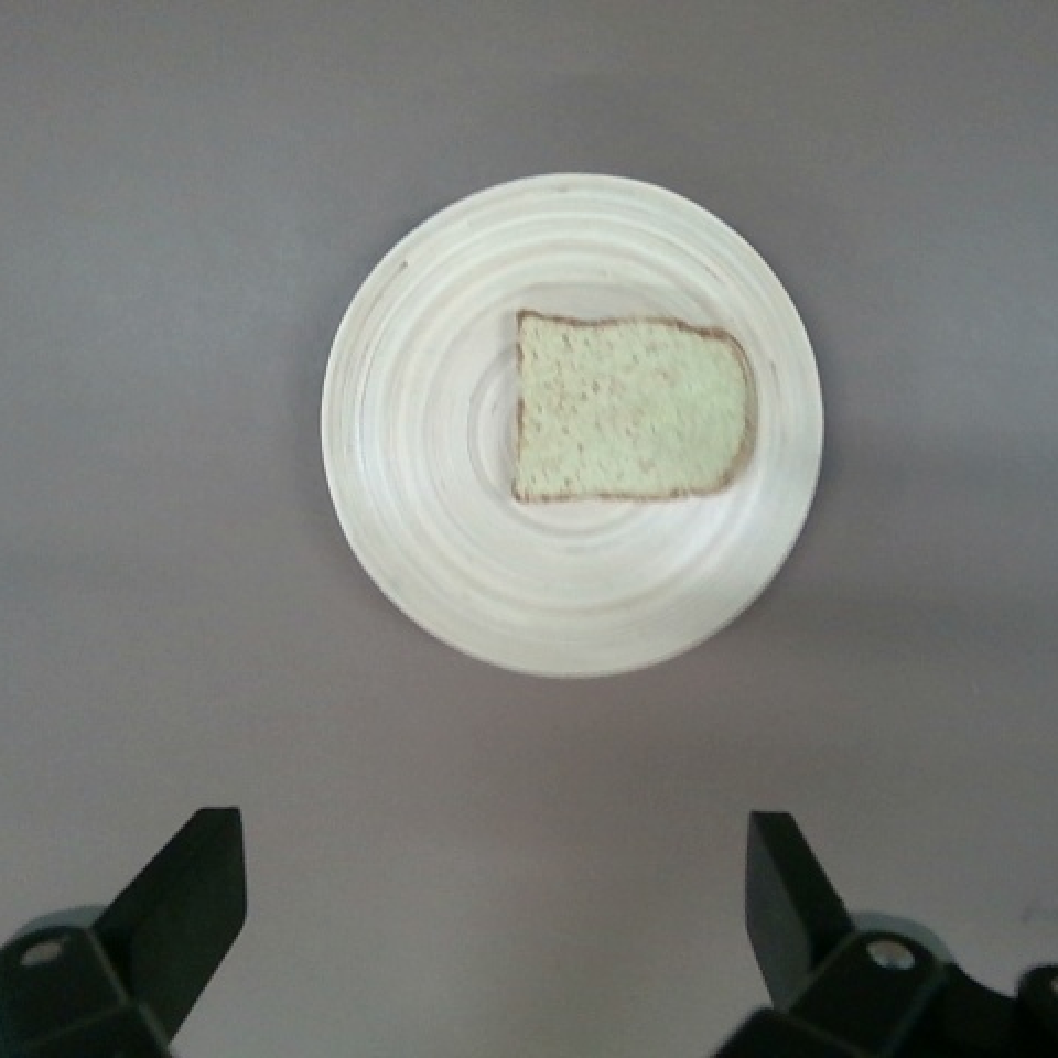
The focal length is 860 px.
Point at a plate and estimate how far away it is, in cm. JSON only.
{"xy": [545, 589], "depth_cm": 55.5}
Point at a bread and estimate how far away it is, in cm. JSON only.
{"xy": [638, 408], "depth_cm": 51.5}
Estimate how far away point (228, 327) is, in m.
0.546
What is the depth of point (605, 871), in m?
0.610
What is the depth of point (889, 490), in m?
0.555
